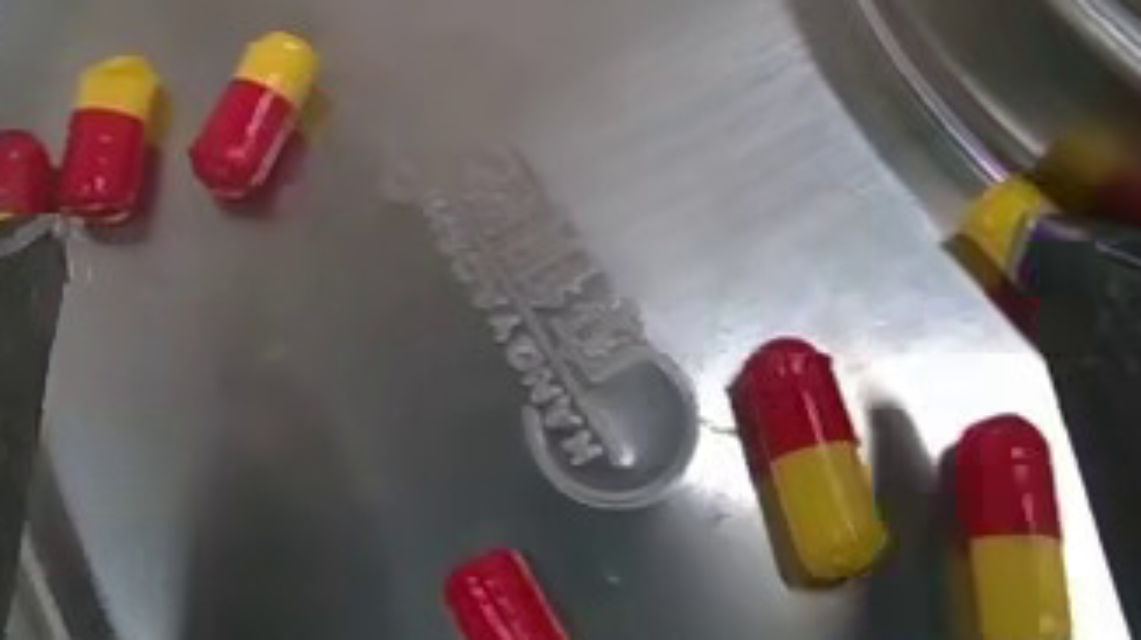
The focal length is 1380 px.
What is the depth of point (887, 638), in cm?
11.2
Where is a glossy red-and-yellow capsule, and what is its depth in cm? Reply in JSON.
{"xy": [250, 131], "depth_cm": 13.6}
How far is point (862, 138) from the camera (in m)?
0.135
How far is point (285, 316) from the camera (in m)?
0.132
